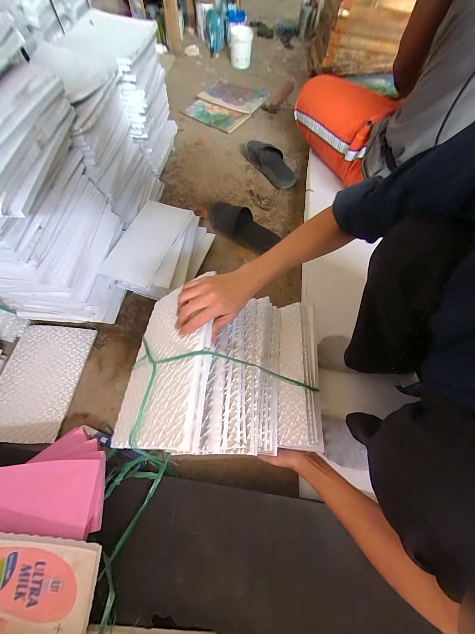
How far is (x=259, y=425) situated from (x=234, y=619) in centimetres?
31.3

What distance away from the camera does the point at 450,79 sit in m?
0.483

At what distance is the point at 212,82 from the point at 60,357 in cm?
163.0

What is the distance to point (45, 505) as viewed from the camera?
0.385 m

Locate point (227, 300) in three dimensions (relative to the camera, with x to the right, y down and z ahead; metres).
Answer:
(-0.016, -0.024, 0.340)

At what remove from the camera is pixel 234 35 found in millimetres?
1537

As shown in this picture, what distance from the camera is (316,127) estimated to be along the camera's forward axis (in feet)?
2.584

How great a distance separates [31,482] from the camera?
0.400 metres

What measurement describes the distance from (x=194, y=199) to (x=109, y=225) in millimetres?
348

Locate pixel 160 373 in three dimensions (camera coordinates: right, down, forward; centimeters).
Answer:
(-11.4, 8.4, 34.1)

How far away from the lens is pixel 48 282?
444 millimetres

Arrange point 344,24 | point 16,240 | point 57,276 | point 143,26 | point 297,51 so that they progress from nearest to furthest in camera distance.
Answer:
point 16,240, point 57,276, point 143,26, point 344,24, point 297,51

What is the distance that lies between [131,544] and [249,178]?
1.103 m

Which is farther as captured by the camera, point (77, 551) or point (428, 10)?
point (428, 10)

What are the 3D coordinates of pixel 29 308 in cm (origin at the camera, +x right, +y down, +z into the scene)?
(-51.3, -2.2, 56.4)

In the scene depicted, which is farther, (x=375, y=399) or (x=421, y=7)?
(x=421, y=7)

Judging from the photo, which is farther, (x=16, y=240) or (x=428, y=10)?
(x=428, y=10)

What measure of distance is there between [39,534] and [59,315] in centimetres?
43.1

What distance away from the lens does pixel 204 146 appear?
97.7 centimetres

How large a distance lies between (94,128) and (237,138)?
727 mm

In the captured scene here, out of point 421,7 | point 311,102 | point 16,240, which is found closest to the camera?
point 16,240

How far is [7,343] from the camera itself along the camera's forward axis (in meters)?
0.587

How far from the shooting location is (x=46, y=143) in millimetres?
367
